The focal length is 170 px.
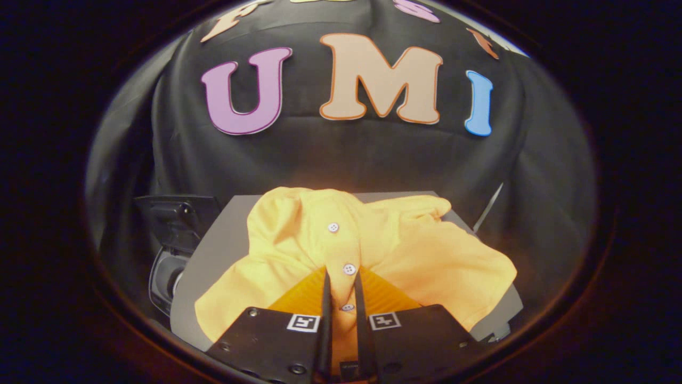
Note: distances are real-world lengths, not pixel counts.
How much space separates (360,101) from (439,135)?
25.5 cm

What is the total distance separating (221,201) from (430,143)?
2.442 ft

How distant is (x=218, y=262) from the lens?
0.503ft

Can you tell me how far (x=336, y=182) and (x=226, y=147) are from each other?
37.4 cm

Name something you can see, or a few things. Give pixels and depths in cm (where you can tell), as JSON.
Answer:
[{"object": "yellow button-front cotton shirt", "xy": [426, 256]}, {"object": "thin pale rod", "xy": [487, 208], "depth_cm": 64.5}]

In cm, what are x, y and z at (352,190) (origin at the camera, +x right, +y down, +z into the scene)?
(2.1, -3.0, 54.6)

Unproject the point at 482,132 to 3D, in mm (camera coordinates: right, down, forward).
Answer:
(467, -262, 415)

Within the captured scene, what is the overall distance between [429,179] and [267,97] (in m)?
0.56

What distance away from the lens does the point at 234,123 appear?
1.248 ft

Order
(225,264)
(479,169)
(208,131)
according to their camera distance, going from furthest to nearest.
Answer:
(479,169) → (208,131) → (225,264)

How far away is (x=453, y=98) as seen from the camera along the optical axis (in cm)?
35.3

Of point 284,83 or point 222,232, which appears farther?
point 284,83

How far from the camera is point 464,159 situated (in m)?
0.48

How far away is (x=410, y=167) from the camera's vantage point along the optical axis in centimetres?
49.9

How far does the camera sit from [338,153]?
0.46 meters

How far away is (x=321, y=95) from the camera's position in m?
0.36

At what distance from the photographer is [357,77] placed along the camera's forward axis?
1.046 ft

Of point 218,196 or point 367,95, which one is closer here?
point 367,95
